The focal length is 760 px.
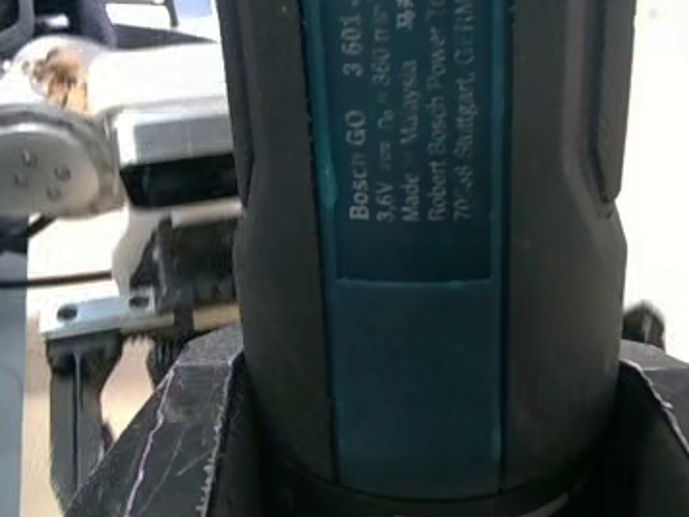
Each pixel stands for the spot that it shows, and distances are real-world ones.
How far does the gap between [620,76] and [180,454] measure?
49mm

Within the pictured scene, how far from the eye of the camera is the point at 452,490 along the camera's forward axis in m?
0.069

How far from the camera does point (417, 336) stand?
6.4cm

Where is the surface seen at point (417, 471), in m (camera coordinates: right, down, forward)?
(0.007, 0.019, 0.068)

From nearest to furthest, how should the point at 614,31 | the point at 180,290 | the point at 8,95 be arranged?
1. the point at 614,31
2. the point at 180,290
3. the point at 8,95

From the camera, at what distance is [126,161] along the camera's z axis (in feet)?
0.602

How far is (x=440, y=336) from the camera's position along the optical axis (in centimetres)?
6.4

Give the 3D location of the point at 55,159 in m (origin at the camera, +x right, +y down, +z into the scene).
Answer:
(-0.099, -0.034, 0.260)

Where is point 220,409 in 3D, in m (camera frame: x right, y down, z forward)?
(-0.011, 0.014, 0.070)

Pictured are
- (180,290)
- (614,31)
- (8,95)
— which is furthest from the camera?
(8,95)

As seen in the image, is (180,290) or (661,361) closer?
(661,361)

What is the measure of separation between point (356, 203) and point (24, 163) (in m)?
0.231

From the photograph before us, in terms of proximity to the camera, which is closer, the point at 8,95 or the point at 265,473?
the point at 265,473

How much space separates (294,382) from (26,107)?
8.64 inches

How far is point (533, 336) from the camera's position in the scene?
0.064 metres

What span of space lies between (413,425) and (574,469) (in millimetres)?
18

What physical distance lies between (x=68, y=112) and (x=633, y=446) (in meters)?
0.227

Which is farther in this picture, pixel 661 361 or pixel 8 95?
pixel 8 95

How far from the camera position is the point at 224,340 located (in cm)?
8.5

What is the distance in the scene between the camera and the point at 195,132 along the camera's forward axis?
181 mm

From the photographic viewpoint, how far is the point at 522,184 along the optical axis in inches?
2.38

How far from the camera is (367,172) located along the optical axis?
0.061m
